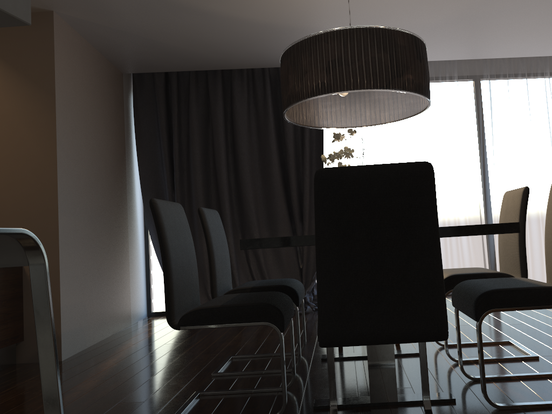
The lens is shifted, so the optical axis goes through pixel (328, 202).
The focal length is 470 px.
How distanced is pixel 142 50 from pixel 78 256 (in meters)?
1.89

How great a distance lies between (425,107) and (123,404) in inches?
85.1

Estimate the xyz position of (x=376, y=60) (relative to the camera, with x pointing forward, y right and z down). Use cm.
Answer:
(222, 23, -66)

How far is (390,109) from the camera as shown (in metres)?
2.59

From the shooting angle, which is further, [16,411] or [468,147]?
[468,147]

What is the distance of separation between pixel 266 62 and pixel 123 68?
4.55 ft

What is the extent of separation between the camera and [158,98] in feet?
16.4

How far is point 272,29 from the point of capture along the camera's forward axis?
3976 millimetres

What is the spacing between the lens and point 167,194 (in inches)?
195

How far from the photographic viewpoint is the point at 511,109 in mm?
5505

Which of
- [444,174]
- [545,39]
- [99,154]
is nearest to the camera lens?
[99,154]

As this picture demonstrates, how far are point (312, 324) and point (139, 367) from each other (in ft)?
4.97

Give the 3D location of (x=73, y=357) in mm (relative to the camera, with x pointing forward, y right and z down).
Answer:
(3378, -1819, 1103)

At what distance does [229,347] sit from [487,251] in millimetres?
3230

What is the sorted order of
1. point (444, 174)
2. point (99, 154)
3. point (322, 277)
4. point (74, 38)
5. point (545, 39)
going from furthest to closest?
point (444, 174)
point (545, 39)
point (99, 154)
point (74, 38)
point (322, 277)

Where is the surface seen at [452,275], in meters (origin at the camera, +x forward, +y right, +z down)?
(2.67, 0.70, 0.41)

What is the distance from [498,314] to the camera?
4.01 metres

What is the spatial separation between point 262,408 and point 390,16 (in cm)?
311

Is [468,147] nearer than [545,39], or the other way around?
[545,39]

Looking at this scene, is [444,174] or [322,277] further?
[444,174]

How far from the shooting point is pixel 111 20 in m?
3.64

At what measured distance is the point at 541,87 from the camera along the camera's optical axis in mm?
5503

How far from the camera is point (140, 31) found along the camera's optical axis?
12.7 ft
